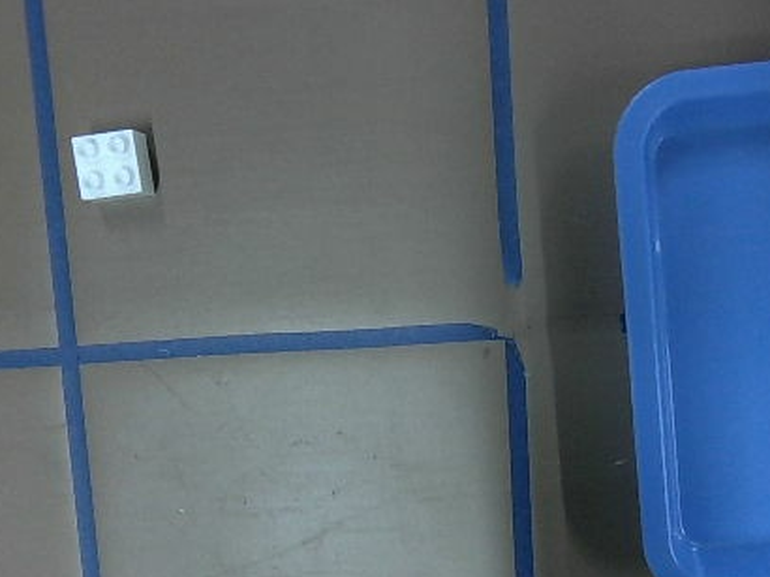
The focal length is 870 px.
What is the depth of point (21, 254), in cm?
46.8
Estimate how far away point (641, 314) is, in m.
0.425
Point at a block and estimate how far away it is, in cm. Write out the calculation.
Location: (113, 156)
Edge pixels: (75, 170), (149, 160)
Size in pixels = √((149 - 75)² + (170 - 160)²) = 75 px
Physical size ≈ 3.7 cm
Distance from the camera = focal length · physical size / size in pixels = 870 · 3.7 / 75 = 42.9 cm
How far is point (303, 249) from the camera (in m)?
0.461
